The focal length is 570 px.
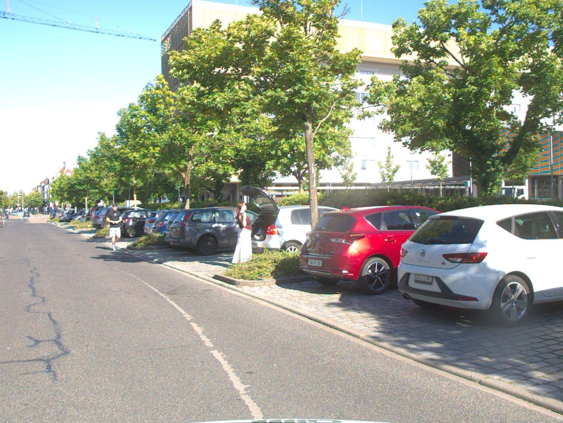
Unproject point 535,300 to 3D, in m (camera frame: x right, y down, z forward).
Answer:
(3.28, 1.09, 7.43)

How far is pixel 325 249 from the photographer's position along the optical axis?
10176mm

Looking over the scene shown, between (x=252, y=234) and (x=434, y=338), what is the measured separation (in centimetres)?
803

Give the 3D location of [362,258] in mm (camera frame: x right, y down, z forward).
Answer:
(1382, 757, 9724)

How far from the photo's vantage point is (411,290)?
25.9 feet

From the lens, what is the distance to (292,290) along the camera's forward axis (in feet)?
36.3

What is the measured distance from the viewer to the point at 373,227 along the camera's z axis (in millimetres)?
9998

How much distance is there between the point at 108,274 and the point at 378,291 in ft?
24.2

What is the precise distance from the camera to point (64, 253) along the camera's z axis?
21709 millimetres

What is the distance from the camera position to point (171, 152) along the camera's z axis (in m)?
23.2

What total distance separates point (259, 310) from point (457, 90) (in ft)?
48.8

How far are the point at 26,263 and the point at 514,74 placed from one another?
1826cm

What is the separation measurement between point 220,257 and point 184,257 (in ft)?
4.21

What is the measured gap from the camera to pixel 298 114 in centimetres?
1272

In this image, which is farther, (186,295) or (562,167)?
(562,167)

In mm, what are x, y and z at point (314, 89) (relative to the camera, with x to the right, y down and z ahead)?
(697, -2503, 12236)

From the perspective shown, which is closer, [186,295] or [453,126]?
[186,295]

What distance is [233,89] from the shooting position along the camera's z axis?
41.2 feet

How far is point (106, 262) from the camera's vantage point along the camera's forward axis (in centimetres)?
1758

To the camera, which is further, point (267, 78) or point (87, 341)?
point (267, 78)

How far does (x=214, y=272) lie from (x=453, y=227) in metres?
8.00

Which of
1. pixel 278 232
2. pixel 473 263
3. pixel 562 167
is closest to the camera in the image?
pixel 473 263

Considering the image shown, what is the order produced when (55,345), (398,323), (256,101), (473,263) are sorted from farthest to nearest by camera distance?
(256,101) > (398,323) > (473,263) > (55,345)
